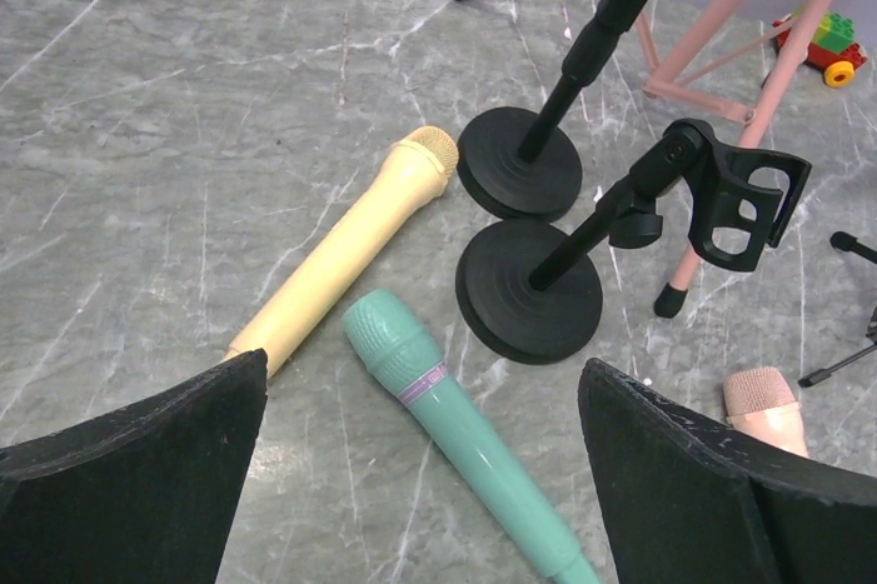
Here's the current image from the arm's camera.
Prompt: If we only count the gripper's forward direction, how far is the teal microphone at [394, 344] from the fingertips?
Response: 4.1 in

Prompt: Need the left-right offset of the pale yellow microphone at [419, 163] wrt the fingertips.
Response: 0.5 in left

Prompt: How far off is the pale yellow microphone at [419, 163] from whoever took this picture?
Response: 14.8 in

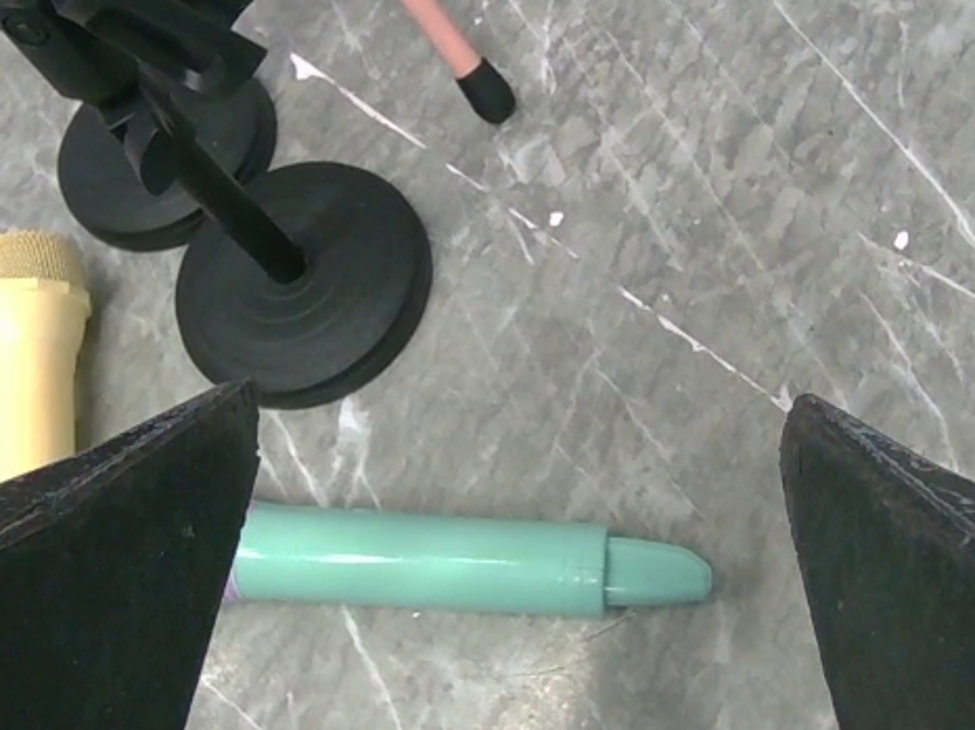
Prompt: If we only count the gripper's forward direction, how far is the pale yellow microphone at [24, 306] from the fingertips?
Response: 6.0 in

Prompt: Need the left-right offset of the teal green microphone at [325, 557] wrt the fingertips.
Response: 3.0 in left

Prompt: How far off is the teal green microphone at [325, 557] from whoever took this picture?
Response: 12.6 in

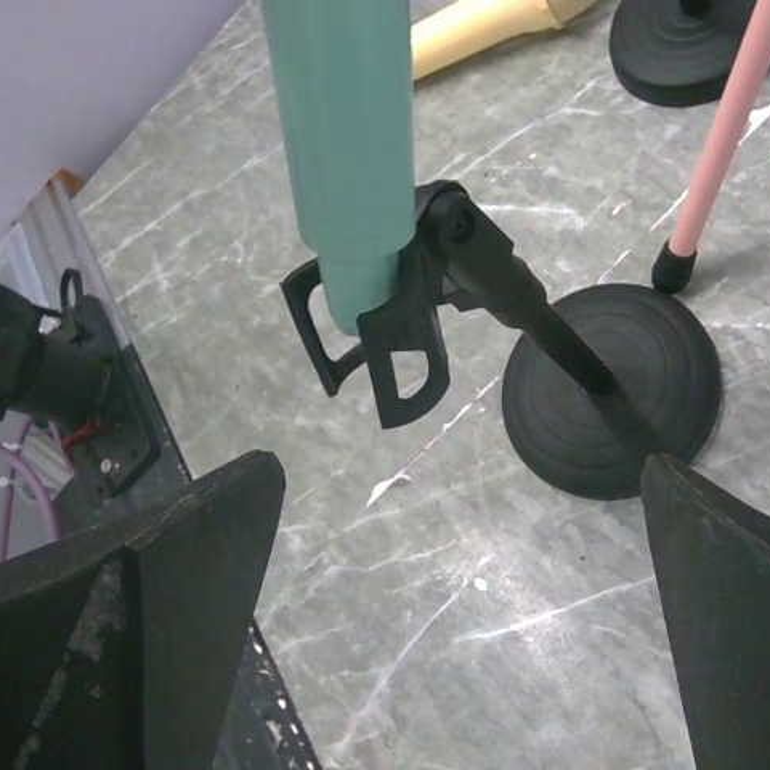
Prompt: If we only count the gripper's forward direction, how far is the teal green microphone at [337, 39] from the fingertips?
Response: 2.7 in

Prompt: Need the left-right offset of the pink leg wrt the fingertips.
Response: 4.3 in right

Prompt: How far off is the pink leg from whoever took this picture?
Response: 11.1 in

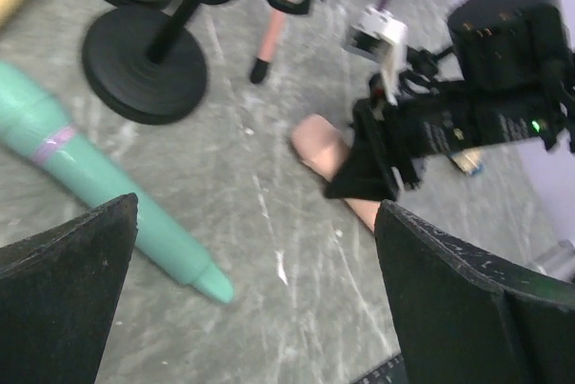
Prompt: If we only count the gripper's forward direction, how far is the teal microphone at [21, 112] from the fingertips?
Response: 4.1 in

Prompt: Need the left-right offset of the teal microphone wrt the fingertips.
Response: 6.1 in left

